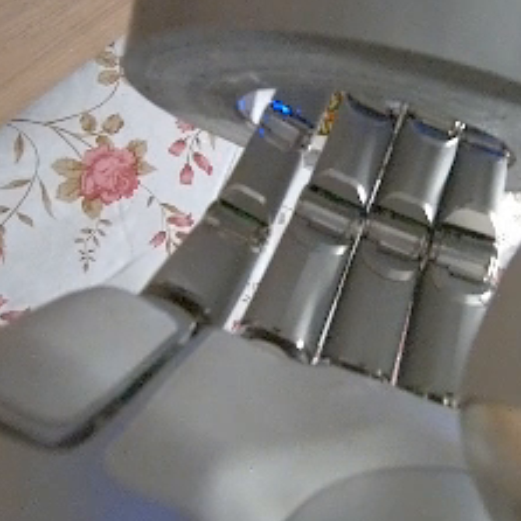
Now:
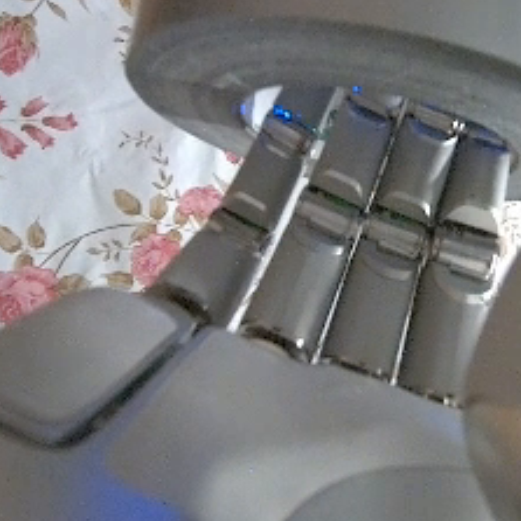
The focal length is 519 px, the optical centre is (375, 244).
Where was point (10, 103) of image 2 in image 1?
out of view
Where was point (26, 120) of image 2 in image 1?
out of view
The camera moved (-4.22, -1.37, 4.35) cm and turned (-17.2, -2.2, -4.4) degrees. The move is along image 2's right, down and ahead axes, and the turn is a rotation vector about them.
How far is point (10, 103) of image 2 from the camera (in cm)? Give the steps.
Same point in image 1: out of view, so can't triangulate
Estimated depth ~ 42.5 cm
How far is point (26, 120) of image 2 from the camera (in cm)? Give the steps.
Same point in image 1: out of view, so can't triangulate
Estimated depth ~ 43.0 cm
